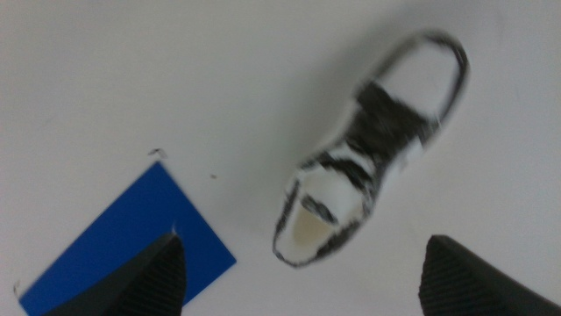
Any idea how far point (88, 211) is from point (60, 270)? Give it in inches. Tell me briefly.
As the crow flies, point (88, 211) to point (60, 270) is 2.6 in.
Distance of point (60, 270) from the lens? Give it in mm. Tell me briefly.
The camera is separated from point (60, 270) by 347 mm.
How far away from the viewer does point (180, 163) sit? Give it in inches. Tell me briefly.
Point (180, 163) appears at a camera distance of 11.8 in.
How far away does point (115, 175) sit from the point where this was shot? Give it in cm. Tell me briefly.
The z-distance from the camera to point (115, 175) is 31.5 cm.
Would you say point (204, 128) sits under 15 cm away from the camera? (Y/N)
N.
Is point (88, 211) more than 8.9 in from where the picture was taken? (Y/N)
Y.
